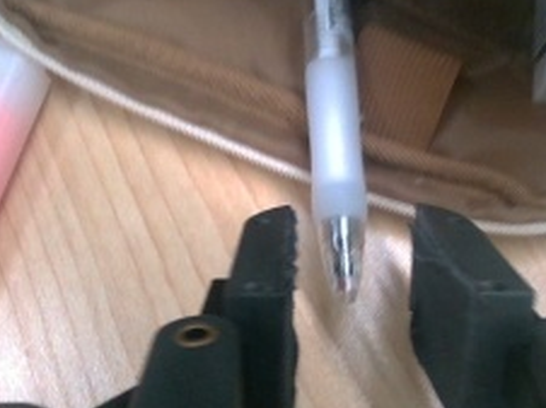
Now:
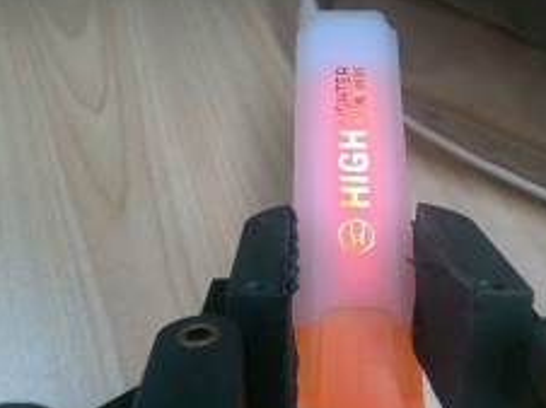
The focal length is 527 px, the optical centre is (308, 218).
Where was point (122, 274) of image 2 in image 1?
out of view
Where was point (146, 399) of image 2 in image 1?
on the gripper
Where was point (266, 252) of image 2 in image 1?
on the gripper
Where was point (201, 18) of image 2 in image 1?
out of view
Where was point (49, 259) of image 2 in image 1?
out of view
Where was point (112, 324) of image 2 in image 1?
out of view
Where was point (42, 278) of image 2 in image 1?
out of view
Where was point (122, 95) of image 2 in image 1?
out of view
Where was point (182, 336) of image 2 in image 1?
on the gripper
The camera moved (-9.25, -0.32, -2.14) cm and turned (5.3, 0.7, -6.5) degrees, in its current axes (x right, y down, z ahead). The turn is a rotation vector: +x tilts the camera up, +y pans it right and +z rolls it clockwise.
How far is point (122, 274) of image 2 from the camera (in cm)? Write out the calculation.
Same point in image 1: out of view, so can't triangulate
Depth ≈ 15.0 cm
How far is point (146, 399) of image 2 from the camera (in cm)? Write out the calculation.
Same point in image 1: it moves with the camera, so can't triangulate
Depth ≈ 5.7 cm
